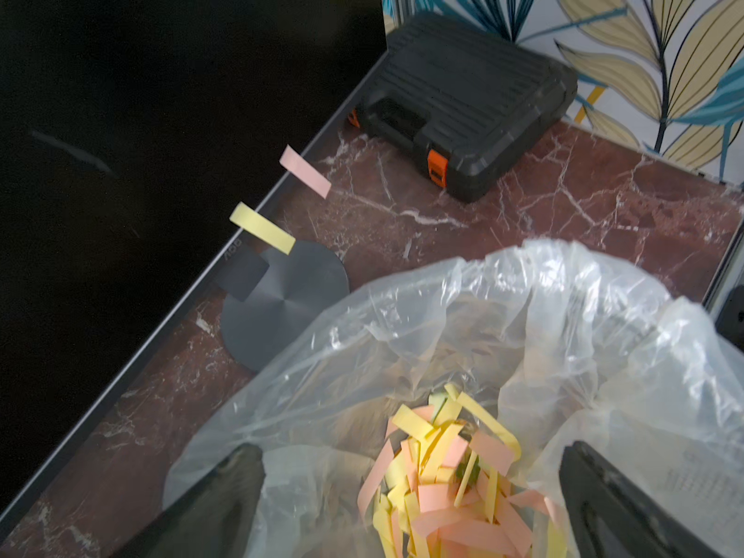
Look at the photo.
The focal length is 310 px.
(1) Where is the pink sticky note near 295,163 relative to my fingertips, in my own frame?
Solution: Left: 12.6cm, up: 3.8cm, forward: 29.6cm
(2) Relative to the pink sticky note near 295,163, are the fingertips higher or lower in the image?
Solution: Lower
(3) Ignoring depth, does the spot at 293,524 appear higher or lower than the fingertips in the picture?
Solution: Lower
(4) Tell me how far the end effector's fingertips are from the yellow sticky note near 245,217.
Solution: About 29.2cm
